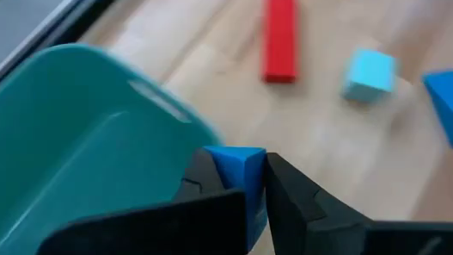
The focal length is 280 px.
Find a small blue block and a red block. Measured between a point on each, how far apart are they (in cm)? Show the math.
Small blue block: at (372, 70), depth ≈ 21.2 cm
Red block: at (280, 14), depth ≈ 24.7 cm
Difference in the image plane ≈ 8.6 cm
Depth difference = 24.7 - 21.2 = 3.5 cm
Distance = sqrt(difference in the image plane^2 + depth difference^2) = sqrt(8.6^2 + 3.5^2) = 9.3 cm
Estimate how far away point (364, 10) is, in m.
0.263
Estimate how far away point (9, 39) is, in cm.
28.6
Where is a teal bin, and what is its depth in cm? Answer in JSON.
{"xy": [82, 138], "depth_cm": 22.4}
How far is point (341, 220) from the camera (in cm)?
6.2
